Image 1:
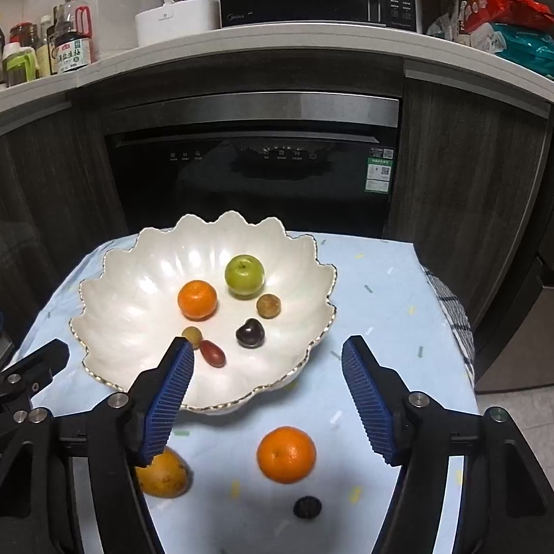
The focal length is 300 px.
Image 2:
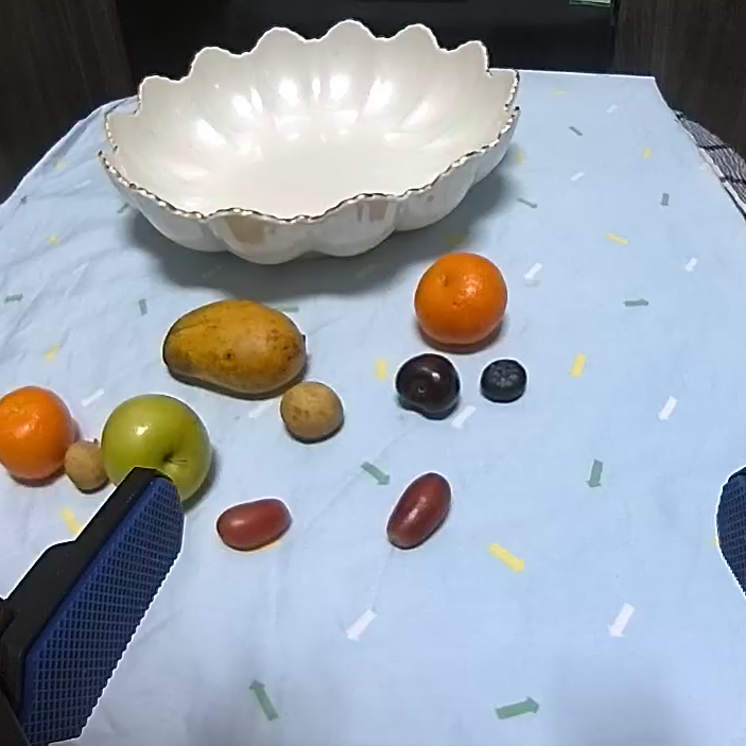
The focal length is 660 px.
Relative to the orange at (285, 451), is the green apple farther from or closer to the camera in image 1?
farther

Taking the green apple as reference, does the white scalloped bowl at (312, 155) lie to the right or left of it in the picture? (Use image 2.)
right

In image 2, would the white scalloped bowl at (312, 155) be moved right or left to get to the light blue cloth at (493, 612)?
right

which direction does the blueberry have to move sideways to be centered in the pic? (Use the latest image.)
left

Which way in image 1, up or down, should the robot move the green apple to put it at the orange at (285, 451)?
down

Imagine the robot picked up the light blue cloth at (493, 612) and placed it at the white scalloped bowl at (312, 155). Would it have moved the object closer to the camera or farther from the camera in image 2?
farther

